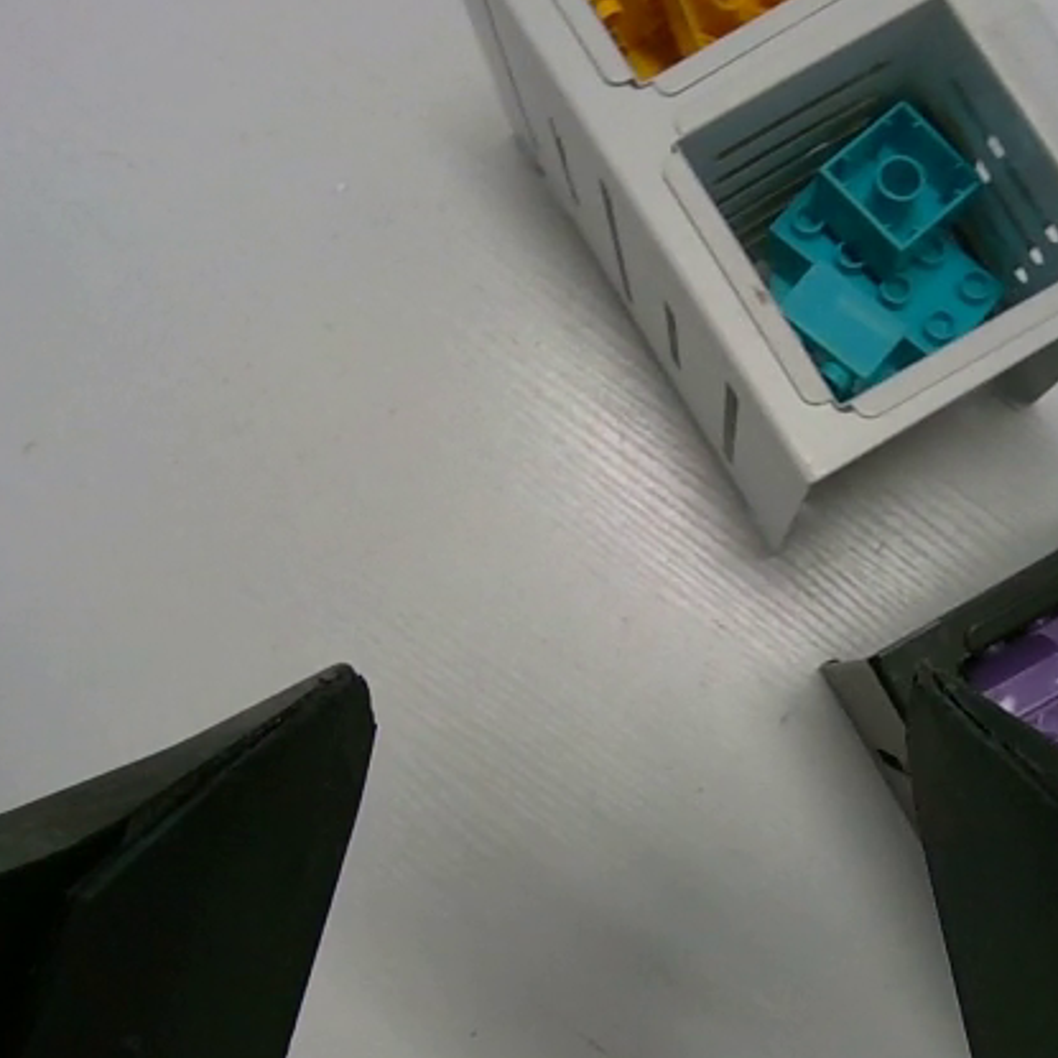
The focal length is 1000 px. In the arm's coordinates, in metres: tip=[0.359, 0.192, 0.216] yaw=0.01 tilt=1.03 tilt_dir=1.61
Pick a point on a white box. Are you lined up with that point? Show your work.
White box: at (674, 169)
Where the gripper would land if it went straight down: (694, 711)
Gap right in the image ≈ 0.001 m
Gap up in the image ≈ 0.123 m
Image right, in the arm's axes = (cos(yaw), sin(yaw)) = (cos(0.01), sin(0.01)) = (1.000, 0.010)
Image up, in the arm's axes = (-sin(yaw), cos(yaw)) = (-0.010, 1.000)
Move = gap right · image right + gap up · image up = 0.001 · (1.000, 0.010) + 0.123 · (-0.010, 1.000) = (0.000, 0.123) m
Target = tip + move = (0.359, 0.192) + (0.000, 0.123) = (0.359, 0.315) m
Length of the move = √(0.000² + 0.123²) = 0.123 m
Lined up (within 0.02 m)? 0.123 ≥ 0.02, so no
